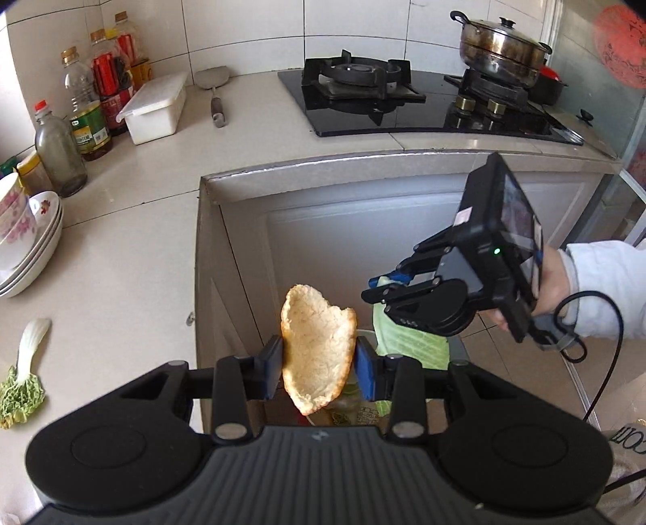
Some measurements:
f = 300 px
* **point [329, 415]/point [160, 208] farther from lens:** point [329, 415]
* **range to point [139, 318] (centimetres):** 23.6
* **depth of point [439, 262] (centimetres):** 26.9
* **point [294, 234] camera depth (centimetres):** 57.2
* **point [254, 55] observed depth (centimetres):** 67.4
